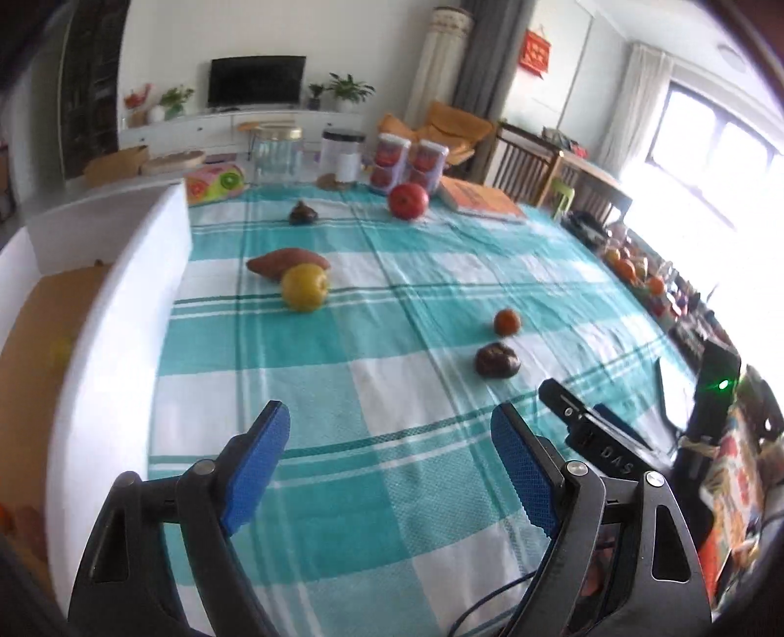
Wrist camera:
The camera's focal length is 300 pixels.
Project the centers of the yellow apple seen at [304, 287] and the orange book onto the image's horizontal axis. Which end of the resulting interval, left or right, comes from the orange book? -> right
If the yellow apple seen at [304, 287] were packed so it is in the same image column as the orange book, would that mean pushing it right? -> yes
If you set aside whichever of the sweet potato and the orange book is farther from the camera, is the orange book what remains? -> no
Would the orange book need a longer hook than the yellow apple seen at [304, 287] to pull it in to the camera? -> yes
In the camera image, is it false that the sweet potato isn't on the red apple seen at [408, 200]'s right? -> no
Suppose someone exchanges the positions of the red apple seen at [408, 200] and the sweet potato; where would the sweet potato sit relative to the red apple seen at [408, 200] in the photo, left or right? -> right
